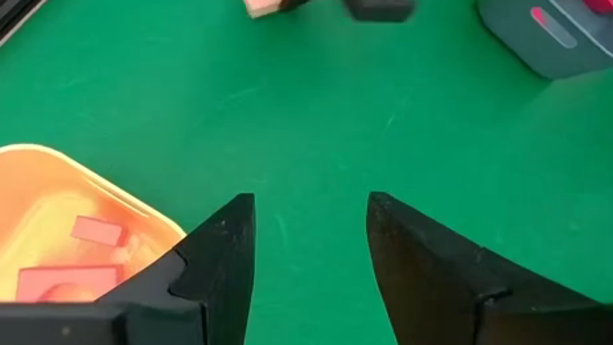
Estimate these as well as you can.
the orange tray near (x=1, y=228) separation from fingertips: 26.1 centimeters.
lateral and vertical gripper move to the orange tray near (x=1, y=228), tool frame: Left: 19.1 centimeters, down: 9.7 centimeters.
